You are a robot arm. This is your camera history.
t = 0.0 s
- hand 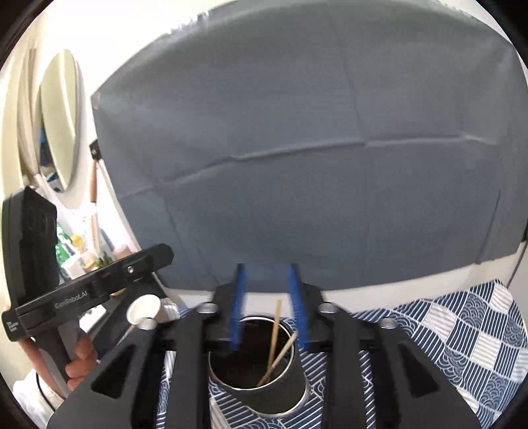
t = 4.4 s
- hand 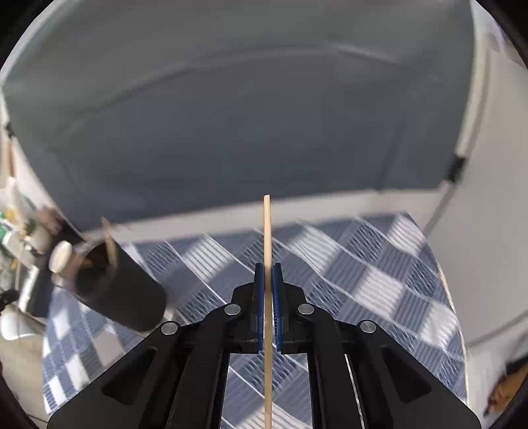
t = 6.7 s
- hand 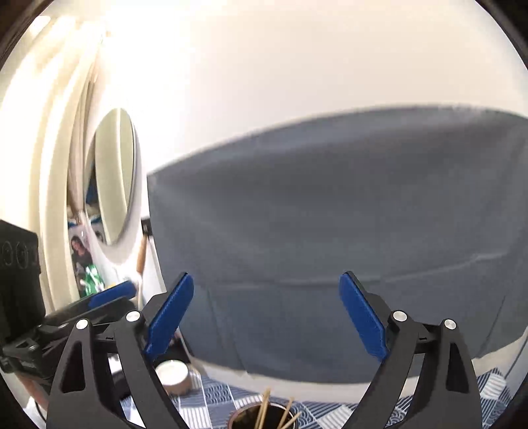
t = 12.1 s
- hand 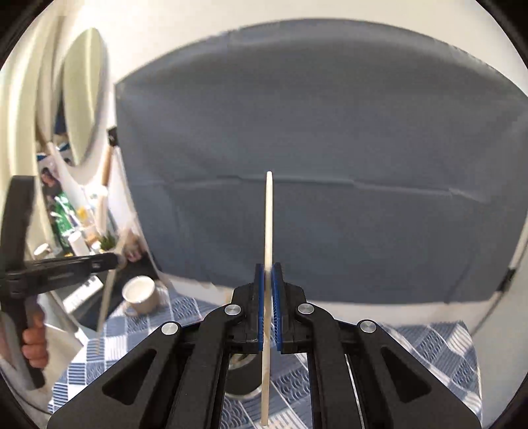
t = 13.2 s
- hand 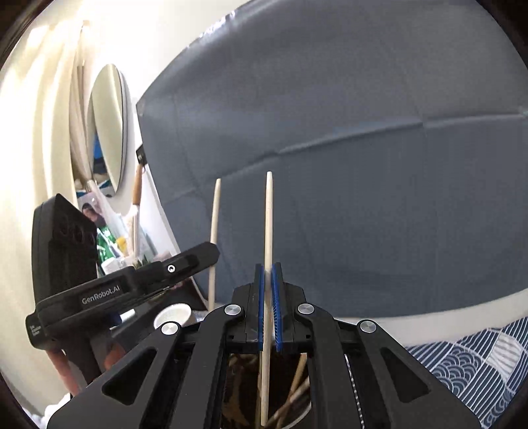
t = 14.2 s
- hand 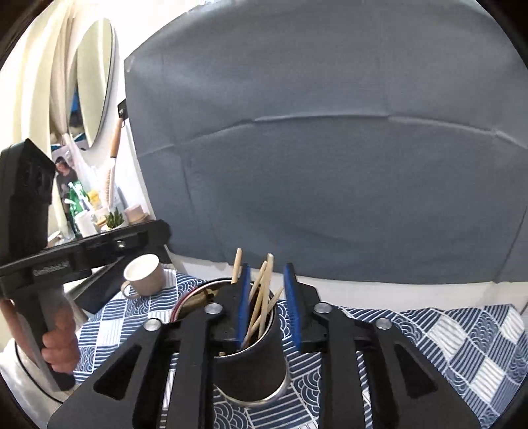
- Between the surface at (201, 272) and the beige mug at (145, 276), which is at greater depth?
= surface at (201, 272)
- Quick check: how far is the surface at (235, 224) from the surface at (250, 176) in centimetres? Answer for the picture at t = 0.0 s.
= 10.3
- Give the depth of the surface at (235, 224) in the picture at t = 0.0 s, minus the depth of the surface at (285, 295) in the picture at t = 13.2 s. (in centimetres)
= 30.1
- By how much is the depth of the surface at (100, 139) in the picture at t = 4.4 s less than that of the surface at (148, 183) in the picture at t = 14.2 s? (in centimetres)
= 21.4
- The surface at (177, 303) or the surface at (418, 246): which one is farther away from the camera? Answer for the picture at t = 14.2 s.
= surface at (418, 246)
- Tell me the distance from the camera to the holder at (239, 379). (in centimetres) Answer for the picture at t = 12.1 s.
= 22.8
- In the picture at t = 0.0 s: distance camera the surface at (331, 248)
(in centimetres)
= 36.9
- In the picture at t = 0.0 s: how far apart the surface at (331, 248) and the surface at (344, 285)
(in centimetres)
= 10.8
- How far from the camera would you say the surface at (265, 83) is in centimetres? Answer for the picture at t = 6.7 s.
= 36.2
